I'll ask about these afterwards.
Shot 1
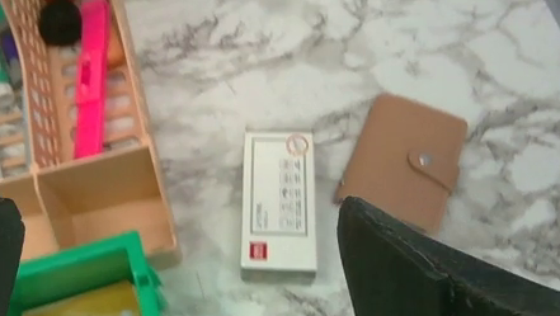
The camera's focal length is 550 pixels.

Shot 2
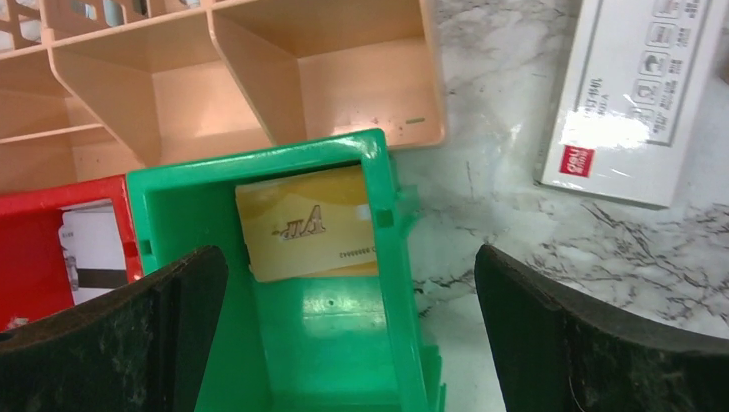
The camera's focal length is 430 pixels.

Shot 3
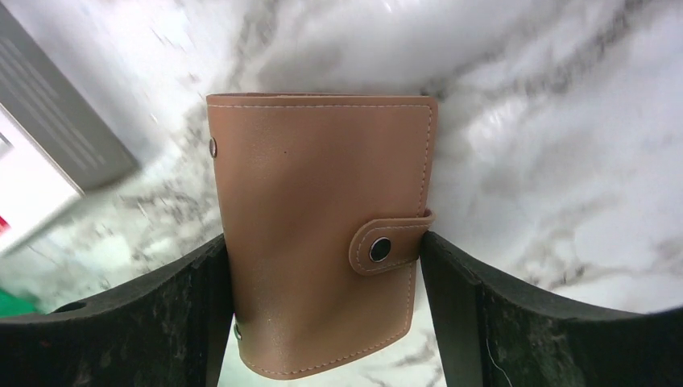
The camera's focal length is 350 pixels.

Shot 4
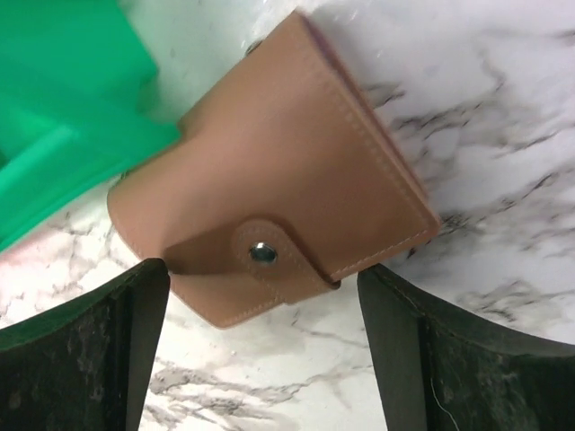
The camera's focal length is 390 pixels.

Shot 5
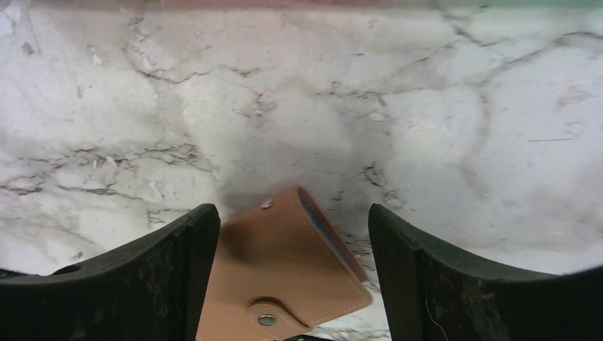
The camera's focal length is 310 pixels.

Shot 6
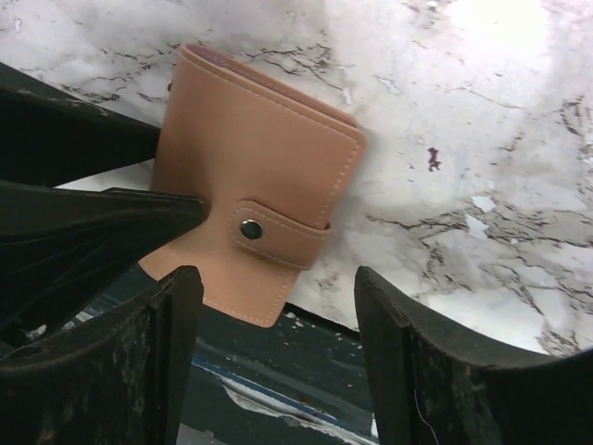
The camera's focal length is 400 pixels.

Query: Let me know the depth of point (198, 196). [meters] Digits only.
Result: 0.164
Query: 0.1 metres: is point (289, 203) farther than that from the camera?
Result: yep
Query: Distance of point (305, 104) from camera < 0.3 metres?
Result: yep
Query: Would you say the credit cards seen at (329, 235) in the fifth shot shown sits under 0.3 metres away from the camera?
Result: yep
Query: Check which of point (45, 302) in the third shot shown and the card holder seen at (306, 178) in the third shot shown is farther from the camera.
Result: point (45, 302) in the third shot shown
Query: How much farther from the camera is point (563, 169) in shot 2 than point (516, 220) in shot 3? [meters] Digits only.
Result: 0.048
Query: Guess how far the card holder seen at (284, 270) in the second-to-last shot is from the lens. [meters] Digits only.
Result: 0.152
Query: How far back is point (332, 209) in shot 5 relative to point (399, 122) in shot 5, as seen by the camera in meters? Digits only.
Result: 0.023
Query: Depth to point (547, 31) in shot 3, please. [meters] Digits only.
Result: 0.118
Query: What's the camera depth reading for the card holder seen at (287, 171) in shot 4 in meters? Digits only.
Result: 0.115
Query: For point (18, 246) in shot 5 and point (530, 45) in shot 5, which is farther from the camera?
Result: point (18, 246) in shot 5
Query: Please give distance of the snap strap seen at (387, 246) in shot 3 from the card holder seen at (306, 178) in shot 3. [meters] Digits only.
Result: 0.041
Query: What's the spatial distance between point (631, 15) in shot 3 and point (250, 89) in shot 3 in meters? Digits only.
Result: 0.134
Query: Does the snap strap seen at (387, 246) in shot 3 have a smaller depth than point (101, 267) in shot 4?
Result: yep
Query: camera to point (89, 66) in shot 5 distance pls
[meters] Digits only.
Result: 0.136
